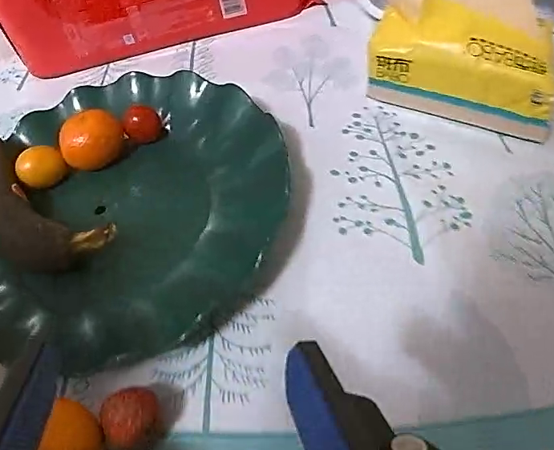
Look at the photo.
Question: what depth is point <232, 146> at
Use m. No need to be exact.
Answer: about 0.32 meters

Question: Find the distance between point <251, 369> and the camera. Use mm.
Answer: about 238 millimeters

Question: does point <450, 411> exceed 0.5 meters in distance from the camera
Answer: no

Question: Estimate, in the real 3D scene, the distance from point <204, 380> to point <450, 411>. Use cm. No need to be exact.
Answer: about 12 centimeters

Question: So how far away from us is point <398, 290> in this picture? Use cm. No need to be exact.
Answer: about 26 centimeters

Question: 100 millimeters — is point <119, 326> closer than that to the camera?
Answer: no

